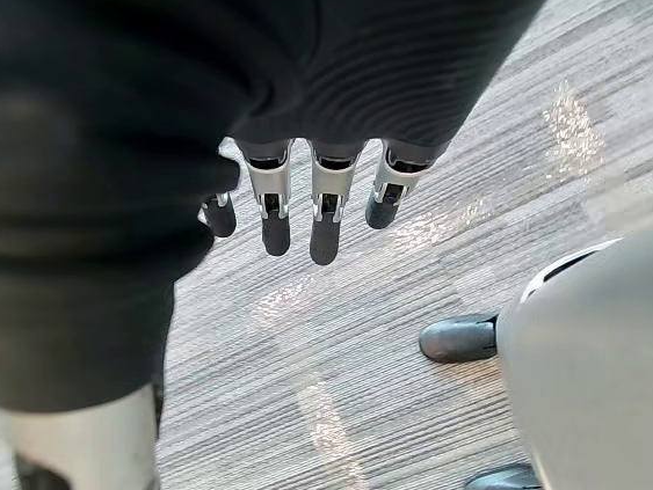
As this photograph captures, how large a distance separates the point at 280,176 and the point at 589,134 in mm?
566

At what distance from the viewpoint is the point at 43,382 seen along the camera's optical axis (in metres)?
0.046

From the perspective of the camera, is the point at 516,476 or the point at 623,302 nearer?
the point at 623,302

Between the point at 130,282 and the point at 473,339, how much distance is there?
506mm

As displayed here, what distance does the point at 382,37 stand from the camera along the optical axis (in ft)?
0.172

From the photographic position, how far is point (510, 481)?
1.504ft

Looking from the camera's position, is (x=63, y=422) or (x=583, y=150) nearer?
(x=63, y=422)

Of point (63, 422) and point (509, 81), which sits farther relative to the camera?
point (509, 81)

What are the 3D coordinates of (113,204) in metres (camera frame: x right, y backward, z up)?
(-0.027, -0.043, 0.005)

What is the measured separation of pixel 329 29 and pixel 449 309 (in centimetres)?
52.4

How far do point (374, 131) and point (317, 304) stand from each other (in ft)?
1.661

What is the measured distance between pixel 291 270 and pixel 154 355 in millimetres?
533

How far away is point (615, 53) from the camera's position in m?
0.537

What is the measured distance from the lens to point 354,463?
0.518 m

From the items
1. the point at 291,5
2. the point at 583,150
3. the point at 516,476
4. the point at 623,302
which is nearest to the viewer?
the point at 291,5

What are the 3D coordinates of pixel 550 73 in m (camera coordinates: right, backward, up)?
(0.328, -0.552, 0.252)

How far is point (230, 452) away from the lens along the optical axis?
564mm

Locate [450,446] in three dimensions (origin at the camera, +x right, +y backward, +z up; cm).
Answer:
(17.4, -49.4, -28.5)

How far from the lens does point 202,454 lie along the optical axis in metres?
0.575

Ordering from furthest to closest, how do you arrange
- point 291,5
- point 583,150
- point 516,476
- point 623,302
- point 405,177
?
point 583,150 > point 516,476 > point 623,302 > point 405,177 > point 291,5

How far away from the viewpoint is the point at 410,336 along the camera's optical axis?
1.741ft

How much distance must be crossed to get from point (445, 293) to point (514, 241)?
0.119 metres

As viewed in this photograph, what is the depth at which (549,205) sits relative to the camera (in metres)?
0.522
